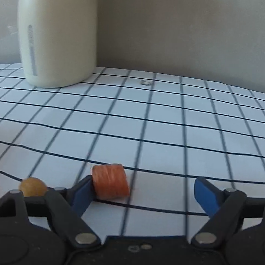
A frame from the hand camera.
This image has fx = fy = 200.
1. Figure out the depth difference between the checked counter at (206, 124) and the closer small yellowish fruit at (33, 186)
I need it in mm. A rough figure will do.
114
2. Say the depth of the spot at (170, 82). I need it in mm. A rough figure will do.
335
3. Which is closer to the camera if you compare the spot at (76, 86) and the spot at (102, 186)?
spot at (102, 186)
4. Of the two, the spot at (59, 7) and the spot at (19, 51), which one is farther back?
spot at (19, 51)
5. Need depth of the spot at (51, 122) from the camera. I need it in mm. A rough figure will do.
232
